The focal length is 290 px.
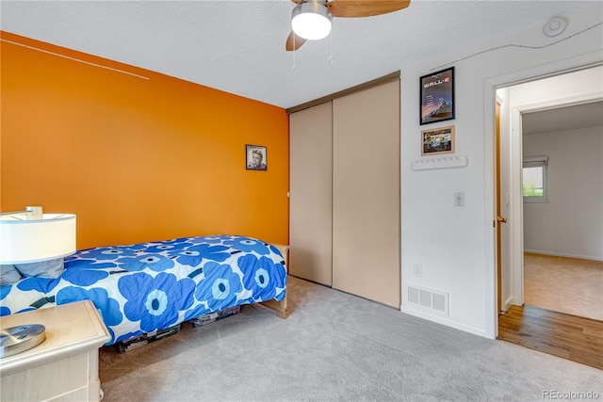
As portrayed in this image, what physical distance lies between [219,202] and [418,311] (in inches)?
97.8

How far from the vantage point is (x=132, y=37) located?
2352 millimetres

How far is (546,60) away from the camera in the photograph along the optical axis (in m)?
2.12

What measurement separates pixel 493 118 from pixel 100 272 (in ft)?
10.1

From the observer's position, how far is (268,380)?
5.96ft

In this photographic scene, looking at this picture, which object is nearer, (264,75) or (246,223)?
(264,75)

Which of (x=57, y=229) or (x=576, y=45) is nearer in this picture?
(x=57, y=229)

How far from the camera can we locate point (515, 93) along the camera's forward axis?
3.07 meters

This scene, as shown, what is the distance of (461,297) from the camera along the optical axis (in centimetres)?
254

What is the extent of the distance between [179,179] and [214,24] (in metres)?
1.66

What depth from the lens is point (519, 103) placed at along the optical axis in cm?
304

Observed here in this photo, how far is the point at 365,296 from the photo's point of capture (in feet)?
10.8

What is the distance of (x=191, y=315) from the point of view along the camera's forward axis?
2139mm

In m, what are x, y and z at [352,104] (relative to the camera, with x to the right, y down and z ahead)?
(0.60, -1.12, 3.40)

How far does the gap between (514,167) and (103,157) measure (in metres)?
4.14

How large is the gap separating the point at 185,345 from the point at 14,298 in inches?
43.3

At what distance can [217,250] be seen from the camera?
2.45 metres

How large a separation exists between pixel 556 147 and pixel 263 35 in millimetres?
6135

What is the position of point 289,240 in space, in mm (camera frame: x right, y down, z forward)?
(-174, 584, 4316)

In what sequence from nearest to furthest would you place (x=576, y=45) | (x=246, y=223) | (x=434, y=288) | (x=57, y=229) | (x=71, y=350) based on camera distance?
(x=71, y=350) → (x=57, y=229) → (x=576, y=45) → (x=434, y=288) → (x=246, y=223)

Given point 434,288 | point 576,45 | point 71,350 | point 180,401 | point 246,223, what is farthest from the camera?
point 246,223

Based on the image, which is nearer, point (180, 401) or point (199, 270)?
point (180, 401)

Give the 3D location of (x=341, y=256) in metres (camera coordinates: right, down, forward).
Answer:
(0.49, 0.67, 3.55)
